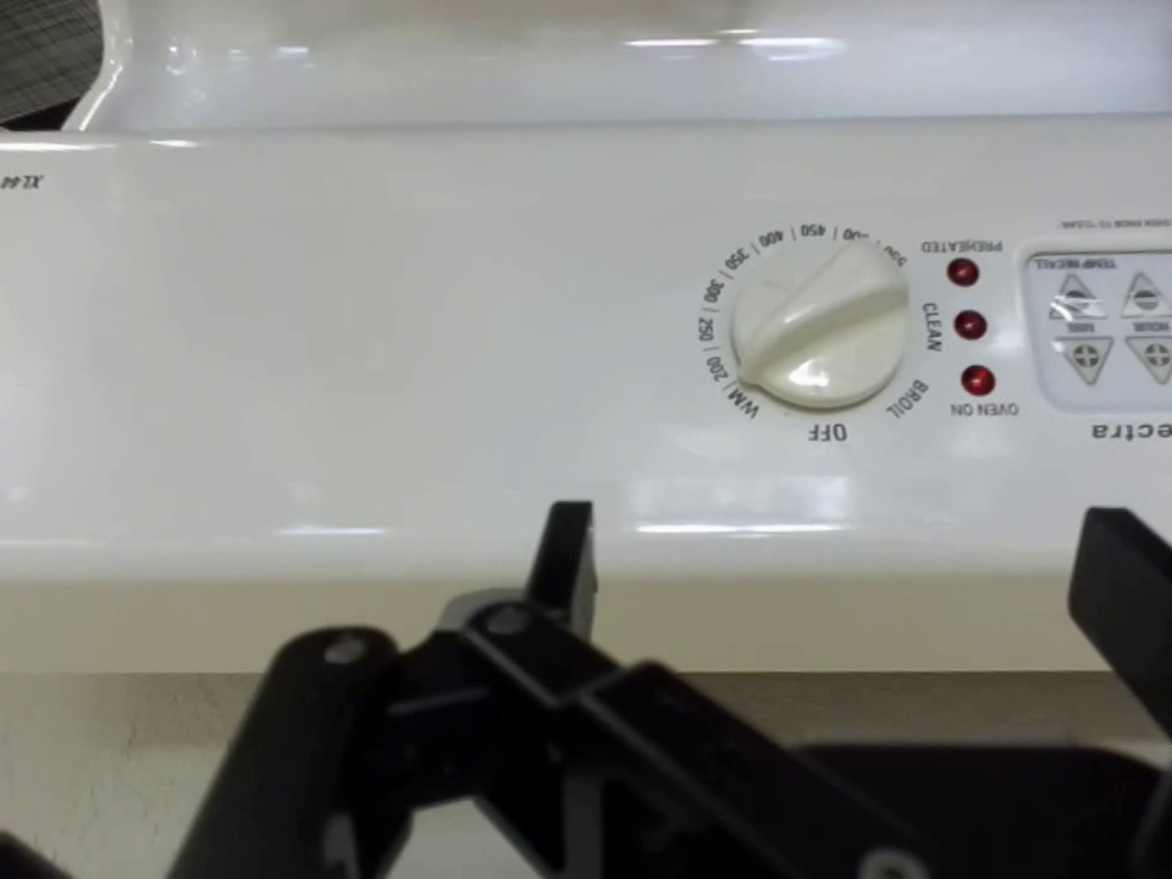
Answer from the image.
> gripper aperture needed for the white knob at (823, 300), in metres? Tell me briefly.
The span of the white knob at (823, 300) from edge to edge is 0.050 m.
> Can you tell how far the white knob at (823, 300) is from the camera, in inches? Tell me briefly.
The camera is separated from the white knob at (823, 300) by 9.9 in.
